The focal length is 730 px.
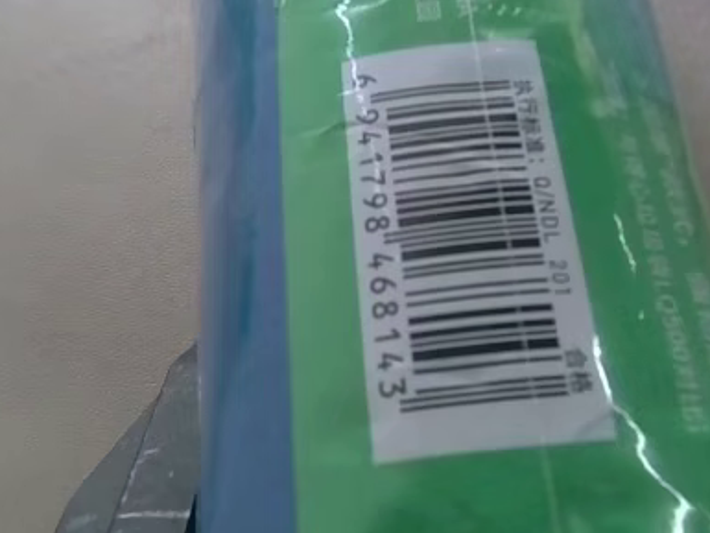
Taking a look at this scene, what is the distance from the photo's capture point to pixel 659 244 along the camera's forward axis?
6.0 centimetres

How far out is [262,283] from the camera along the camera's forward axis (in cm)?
6.3

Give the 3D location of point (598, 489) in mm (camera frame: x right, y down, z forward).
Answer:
(18, 17, 53)

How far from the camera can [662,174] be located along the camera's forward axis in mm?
63

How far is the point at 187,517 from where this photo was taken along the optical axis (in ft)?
0.210

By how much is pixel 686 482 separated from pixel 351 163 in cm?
3.7

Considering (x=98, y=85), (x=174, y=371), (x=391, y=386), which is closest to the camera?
(x=391, y=386)

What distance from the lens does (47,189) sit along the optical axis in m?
0.123

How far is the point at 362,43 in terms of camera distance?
6.5 cm

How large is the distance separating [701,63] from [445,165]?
6.8 cm

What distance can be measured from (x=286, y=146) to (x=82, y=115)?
79 mm

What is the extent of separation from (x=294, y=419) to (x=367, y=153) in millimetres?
23

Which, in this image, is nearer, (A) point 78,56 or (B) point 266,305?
(B) point 266,305

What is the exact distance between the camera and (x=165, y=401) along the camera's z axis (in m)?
0.077

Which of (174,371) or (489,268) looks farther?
(174,371)

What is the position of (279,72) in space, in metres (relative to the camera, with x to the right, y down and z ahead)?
(-0.007, -0.018, 0.067)

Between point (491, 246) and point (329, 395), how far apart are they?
0.018 metres

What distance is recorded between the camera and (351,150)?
6.2 cm

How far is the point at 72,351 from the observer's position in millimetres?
106

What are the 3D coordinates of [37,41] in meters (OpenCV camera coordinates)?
(-0.060, -0.043, 0.142)

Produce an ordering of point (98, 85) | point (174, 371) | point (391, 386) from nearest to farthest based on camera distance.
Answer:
point (391, 386)
point (174, 371)
point (98, 85)

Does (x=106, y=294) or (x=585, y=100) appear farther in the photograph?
(x=106, y=294)
